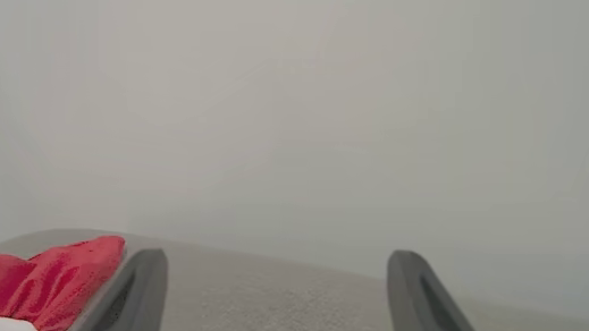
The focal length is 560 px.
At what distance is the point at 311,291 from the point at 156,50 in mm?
290

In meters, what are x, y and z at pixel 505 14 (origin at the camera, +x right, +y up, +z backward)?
(0.151, 0.108, -0.408)

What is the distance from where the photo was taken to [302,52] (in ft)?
1.585

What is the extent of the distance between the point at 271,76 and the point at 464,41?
0.166 m

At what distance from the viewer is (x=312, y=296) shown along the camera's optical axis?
1.269 feet

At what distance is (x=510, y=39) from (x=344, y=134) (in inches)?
6.04

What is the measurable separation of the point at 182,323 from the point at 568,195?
1.009ft

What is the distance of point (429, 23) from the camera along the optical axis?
43.3 centimetres

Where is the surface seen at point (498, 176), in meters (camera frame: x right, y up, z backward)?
(0.164, -0.009, -0.459)

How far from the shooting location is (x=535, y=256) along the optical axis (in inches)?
18.69

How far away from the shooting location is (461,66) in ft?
1.431

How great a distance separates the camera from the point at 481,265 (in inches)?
19.52

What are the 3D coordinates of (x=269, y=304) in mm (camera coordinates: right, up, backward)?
(-18, -96, -385)

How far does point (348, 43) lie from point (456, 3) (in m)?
0.090

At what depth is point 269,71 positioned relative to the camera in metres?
0.502

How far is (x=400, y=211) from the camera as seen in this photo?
19.82 inches

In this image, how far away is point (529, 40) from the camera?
0.409 metres
